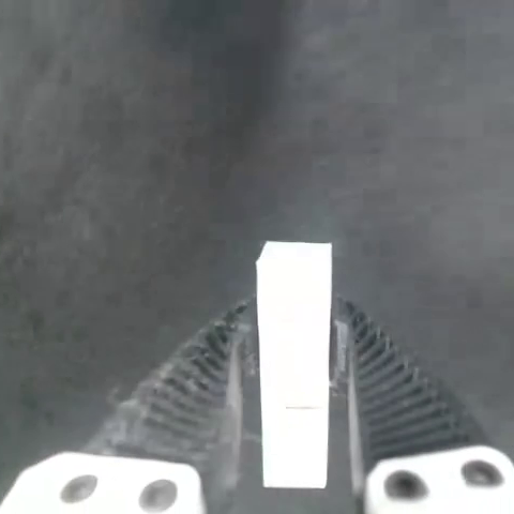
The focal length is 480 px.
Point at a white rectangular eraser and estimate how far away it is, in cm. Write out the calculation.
Position in the image: (293, 353)
Edge pixels: (259, 364), (329, 364)
Apparent size = 329 - 259 = 70 px
Physical size ≈ 1.8 cm
Depth = focal length * physical size / apparent size = 480 * 1.8 / 70 = 12.3 cm
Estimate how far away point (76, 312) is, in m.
0.171
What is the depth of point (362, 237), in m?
0.168
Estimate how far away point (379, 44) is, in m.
0.158
